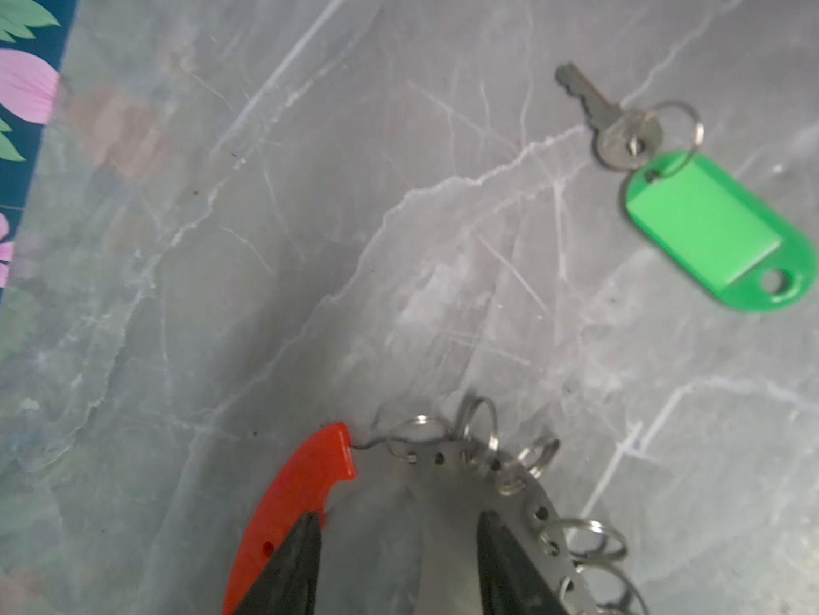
Q1. From the green tag, which vertical direction in the image leads to the key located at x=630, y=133? Say up or down.
A1. Up.

Q2. Can you tell me whether moving the gripper 2 centimeters forward would leave its fingertips short of the key? True or false?
A2. True.

Q3. Is the green tag currently left of the gripper? True or false?
A3. False.

Q4. Is the key to the right of the robot's fingers? True or false?
A4. True.

